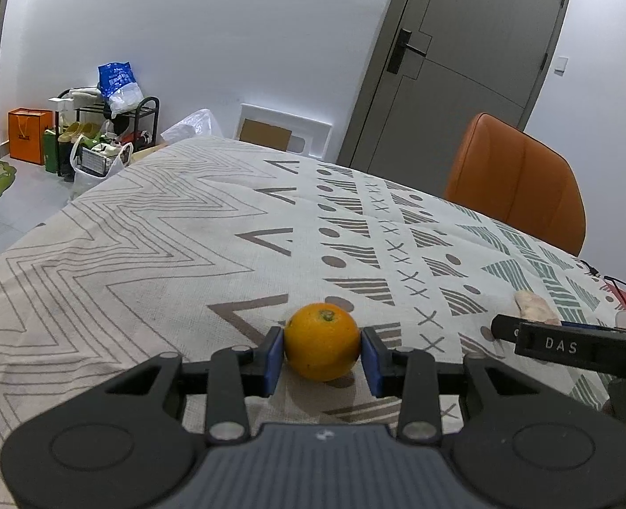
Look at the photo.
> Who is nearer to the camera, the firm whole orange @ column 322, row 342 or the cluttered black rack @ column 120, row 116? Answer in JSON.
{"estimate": "firm whole orange"}
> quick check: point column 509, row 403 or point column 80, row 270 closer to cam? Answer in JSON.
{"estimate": "point column 509, row 403"}
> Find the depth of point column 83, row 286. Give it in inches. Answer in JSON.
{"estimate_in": 6.2}
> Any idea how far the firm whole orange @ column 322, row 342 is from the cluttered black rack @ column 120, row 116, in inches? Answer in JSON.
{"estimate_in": 71.5}
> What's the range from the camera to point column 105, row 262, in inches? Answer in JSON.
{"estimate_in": 7.0}
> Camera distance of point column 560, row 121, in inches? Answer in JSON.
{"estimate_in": 44.2}
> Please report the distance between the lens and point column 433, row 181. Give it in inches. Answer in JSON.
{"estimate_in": 64.9}
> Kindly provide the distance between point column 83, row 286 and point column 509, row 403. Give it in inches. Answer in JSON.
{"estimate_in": 8.1}
